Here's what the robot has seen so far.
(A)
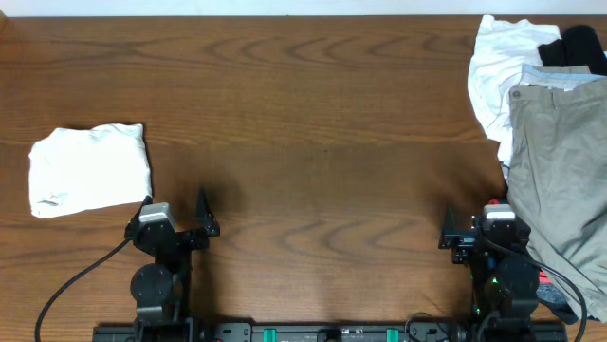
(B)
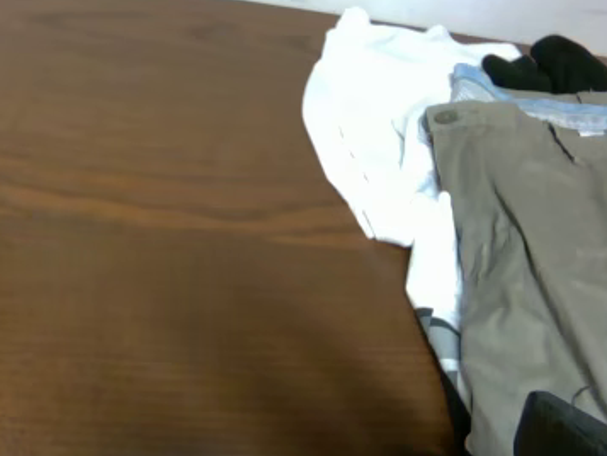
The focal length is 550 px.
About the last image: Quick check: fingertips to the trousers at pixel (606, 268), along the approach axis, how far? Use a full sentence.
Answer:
The along-axis distance from the fingertips to the trousers at pixel (606, 268) works out to 17.2 centimetres.
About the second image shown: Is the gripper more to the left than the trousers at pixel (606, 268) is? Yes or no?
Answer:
yes
